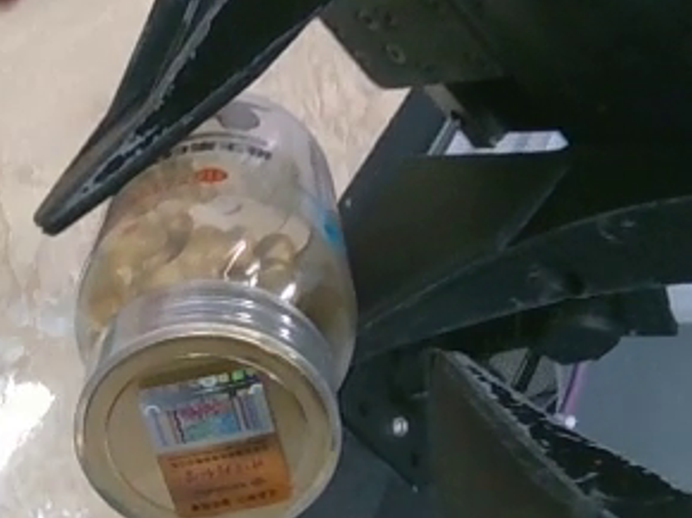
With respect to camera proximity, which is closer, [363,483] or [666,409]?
[363,483]

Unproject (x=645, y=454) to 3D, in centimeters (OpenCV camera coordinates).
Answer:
(18.8, 12.3, 61.5)

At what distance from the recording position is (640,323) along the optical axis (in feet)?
1.382

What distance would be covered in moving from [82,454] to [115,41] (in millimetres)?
330

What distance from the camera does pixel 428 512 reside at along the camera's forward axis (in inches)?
19.05

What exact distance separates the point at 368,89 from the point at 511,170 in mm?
354

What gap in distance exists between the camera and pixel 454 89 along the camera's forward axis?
214 millimetres

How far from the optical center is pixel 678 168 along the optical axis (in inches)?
6.28

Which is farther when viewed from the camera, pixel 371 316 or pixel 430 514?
pixel 430 514

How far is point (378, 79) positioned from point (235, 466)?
0.357 feet

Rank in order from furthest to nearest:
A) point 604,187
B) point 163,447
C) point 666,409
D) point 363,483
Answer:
point 666,409 > point 363,483 > point 604,187 > point 163,447

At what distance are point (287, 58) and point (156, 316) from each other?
0.388 m

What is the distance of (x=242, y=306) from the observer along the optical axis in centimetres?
13.7

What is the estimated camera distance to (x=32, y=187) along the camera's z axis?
0.388m

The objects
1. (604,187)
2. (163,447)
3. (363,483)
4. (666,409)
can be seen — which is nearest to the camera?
(163,447)

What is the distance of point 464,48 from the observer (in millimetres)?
186

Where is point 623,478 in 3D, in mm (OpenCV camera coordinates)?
(27, 22, 96)

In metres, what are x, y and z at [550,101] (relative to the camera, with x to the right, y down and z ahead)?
(0.038, -0.030, 0.180)

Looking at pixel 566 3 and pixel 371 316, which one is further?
pixel 371 316

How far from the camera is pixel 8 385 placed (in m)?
0.363

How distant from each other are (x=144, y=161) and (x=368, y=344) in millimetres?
59

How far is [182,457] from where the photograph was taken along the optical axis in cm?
13.9

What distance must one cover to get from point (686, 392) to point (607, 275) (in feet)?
1.736
